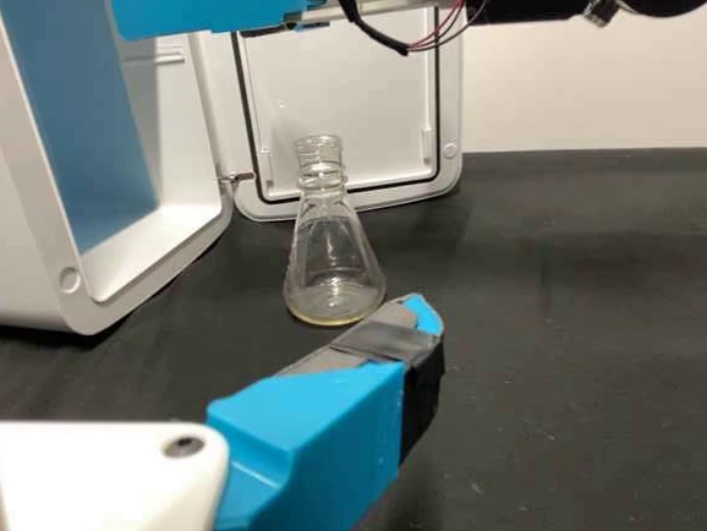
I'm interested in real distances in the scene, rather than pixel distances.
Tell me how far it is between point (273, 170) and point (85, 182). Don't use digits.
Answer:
Eight inches.
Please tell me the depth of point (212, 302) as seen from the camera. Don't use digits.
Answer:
Eighteen inches.
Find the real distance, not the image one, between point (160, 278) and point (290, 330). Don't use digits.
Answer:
Six inches.
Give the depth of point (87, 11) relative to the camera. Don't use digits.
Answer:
Twenty inches.
